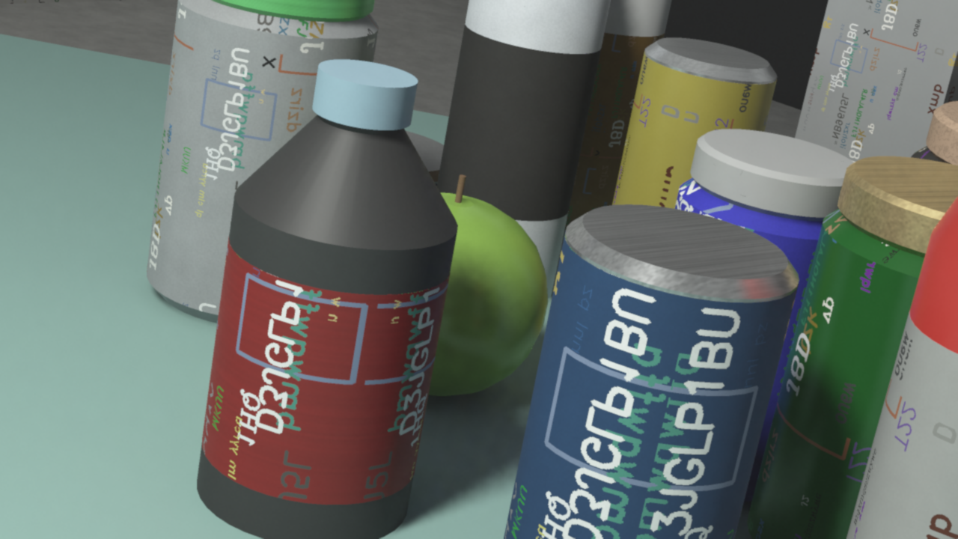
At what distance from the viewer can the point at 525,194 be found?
734 mm

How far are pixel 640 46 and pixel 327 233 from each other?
32.8cm

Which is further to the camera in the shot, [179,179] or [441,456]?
[179,179]

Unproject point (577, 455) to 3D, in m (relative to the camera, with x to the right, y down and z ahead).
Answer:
(0.027, 0.051, 0.467)

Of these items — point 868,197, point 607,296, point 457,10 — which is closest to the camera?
point 607,296

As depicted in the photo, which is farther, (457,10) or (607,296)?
(457,10)

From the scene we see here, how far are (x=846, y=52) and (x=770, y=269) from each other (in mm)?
236

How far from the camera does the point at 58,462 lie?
547 millimetres

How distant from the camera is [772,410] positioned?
1.929ft

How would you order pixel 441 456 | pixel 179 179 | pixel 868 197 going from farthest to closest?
pixel 179 179 > pixel 441 456 > pixel 868 197

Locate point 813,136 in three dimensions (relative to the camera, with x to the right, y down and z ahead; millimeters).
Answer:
(135, -53, 687)

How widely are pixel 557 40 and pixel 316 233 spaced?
0.249m

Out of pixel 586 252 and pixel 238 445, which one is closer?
pixel 586 252

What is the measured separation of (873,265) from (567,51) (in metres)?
0.236

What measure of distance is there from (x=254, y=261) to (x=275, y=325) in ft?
0.064

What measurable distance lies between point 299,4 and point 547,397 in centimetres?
22.3

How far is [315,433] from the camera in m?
0.511

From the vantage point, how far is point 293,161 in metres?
0.504

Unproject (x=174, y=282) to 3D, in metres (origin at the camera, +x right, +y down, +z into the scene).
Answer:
(-0.120, 0.005, 0.673)

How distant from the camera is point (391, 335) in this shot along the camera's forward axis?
0.506 meters

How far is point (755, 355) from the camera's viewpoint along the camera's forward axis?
0.458m

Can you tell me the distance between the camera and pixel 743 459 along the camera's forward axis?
18.64 inches

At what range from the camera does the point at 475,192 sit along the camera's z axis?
28.99 inches
